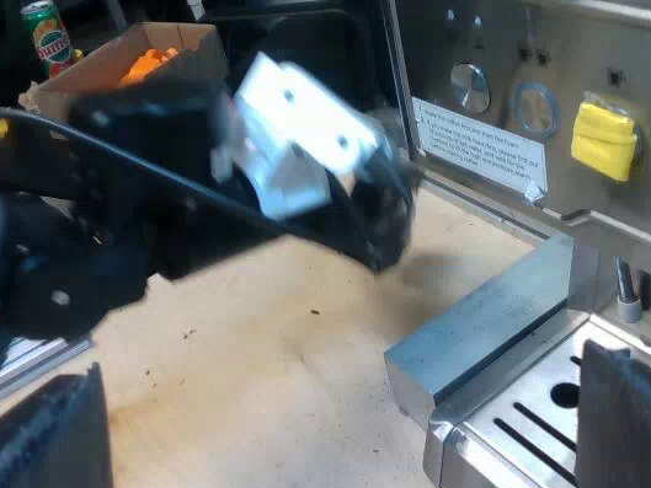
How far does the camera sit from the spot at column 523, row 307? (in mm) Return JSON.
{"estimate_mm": 489}

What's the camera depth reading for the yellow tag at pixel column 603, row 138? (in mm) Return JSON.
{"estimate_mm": 225}

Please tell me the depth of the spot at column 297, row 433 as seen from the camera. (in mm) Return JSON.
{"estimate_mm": 515}

